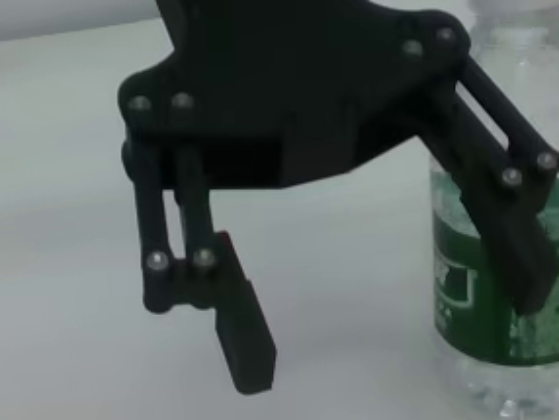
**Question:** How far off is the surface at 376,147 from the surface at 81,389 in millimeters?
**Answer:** 215 mm or so.

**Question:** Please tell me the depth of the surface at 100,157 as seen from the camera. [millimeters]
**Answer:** 659 mm.

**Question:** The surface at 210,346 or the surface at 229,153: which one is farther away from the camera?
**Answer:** I think the surface at 210,346.

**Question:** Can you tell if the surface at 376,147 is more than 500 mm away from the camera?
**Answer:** No.

